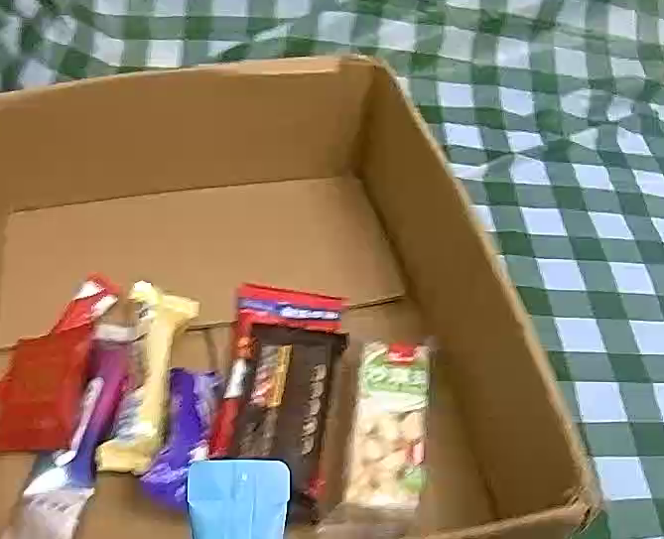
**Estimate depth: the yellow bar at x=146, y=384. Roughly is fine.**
I'd estimate 377 millimeters.

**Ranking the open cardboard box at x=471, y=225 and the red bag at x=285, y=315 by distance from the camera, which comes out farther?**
Looks like the red bag.

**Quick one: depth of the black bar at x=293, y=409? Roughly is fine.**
I'd estimate 375 millimeters.

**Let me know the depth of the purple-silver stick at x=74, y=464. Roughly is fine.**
Roughly 356 millimeters from the viewpoint.

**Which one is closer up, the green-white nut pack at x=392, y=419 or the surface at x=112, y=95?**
I'd say the green-white nut pack at x=392, y=419.

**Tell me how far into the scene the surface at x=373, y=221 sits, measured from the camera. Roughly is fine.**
The surface at x=373, y=221 sits about 517 millimeters away.

